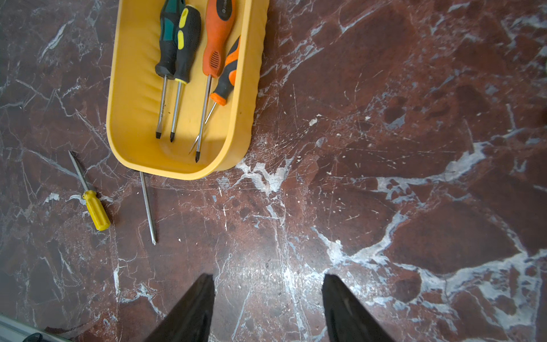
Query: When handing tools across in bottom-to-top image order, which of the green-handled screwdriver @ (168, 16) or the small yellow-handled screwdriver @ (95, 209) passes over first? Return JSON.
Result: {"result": "the small yellow-handled screwdriver"}
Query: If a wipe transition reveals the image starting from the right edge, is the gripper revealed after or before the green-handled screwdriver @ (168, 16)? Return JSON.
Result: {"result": "before"}
